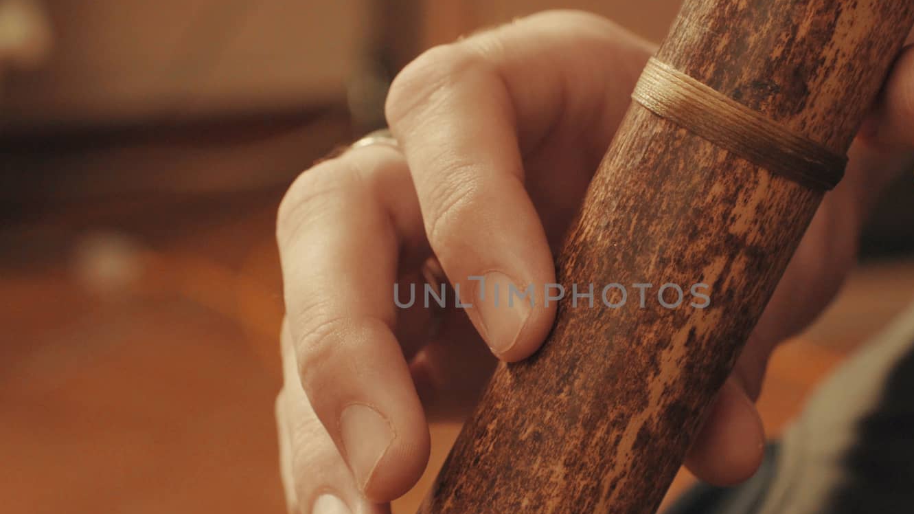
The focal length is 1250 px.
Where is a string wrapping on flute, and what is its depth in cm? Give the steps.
Location: (736, 128)
Edges: (640, 80), (840, 179)
Apparent size = sqrt((840 - 640)^2 + (179 - 80)^2) = 223 px
Physical size: about 4.1 cm
Depth = focal length * physical size / apparent size = 1250 * 4.1 / 223 = 23.0 cm
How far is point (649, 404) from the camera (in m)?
0.236
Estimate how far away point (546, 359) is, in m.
0.244
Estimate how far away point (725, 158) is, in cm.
22.9
